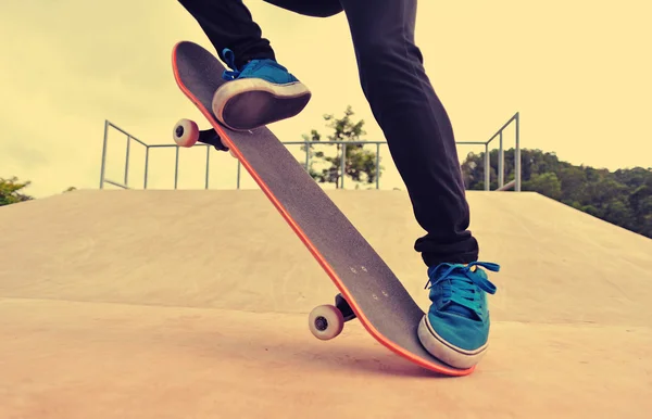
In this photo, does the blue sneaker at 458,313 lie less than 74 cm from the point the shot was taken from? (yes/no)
no
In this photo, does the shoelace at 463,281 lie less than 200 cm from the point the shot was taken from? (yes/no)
yes
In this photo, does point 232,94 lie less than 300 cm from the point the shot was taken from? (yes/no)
yes
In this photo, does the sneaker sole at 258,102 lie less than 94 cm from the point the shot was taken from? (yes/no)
no
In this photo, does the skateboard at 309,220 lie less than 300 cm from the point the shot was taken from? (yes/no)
yes
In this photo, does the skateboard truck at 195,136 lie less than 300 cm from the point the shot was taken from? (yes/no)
yes
